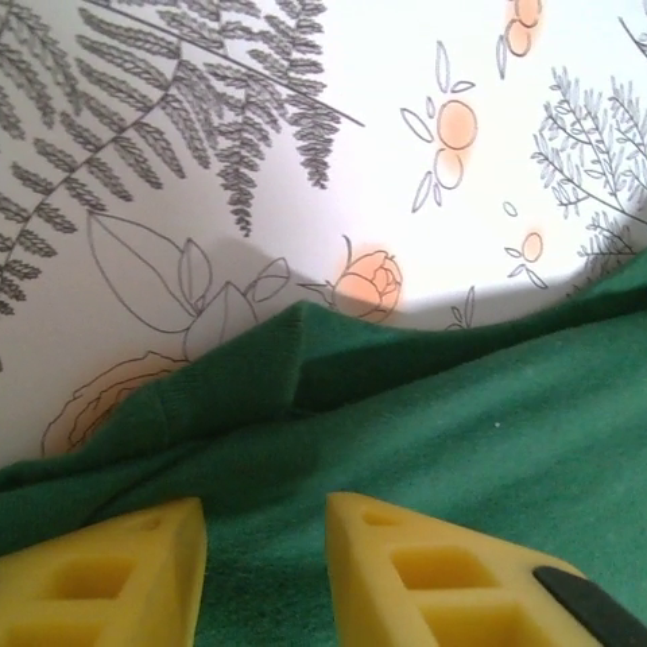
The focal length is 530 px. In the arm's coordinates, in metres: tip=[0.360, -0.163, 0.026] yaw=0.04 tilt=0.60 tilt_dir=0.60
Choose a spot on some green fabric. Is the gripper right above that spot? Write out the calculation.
Green fabric: at (526, 432)
Going straight down, the gripper lands at: (259, 514)
Error right in the picture ~ 0.072 m
Error up in the picture ~ 0.003 m
Picture right, in the arm's axes = (cos(yaw), sin(yaw)) = (cos(0.04), sin(0.04)) = (0.999, 0.040)
Picture up, in the arm's axes = (-sin(yaw), cos(yaw)) = (-0.040, 0.999)
Move = error right * picture right + error up * picture up = 0.072 * (0.999, 0.040) + 0.003 * (-0.040, 0.999) = (0.072, 0.006) m
Target = tip + move = (0.360, -0.163) + (0.072, 0.006) = (0.432, -0.157) m
Distance to move = sqrt(0.072**2 + 0.006**2) = 0.072 m
Lined up (within 0.02 m)? 0.072 >= 0.02, so no
